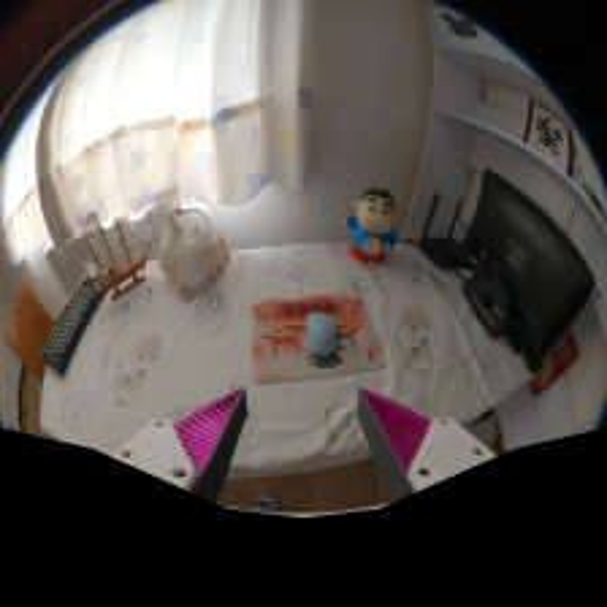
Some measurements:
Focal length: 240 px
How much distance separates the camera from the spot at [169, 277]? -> 54.5 centimetres.
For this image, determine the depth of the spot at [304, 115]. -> 51.8 centimetres.
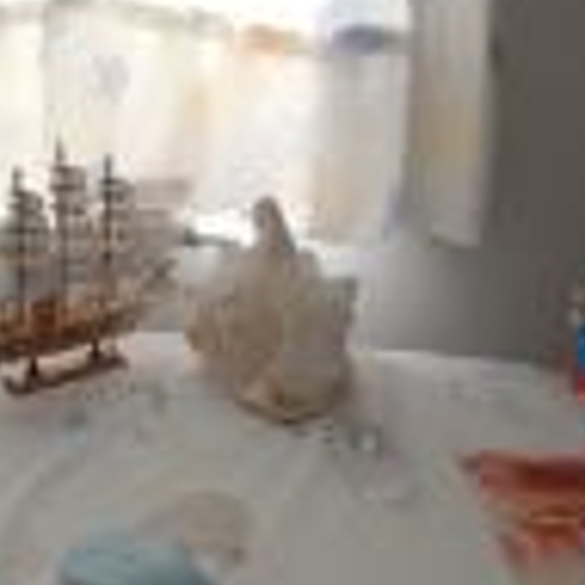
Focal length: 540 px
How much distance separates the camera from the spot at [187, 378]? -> 54.1 centimetres.
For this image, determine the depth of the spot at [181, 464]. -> 40.4 centimetres.
